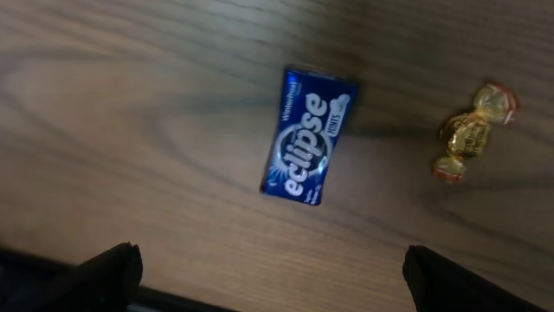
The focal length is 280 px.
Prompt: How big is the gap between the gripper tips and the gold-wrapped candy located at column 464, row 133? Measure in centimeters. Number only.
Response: 12.9

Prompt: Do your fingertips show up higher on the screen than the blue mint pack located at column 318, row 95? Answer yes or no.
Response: No.

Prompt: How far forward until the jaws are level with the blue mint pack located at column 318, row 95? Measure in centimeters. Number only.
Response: 7.8

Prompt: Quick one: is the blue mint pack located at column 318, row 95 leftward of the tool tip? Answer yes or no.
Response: No.

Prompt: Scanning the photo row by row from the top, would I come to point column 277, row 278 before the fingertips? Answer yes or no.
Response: No.

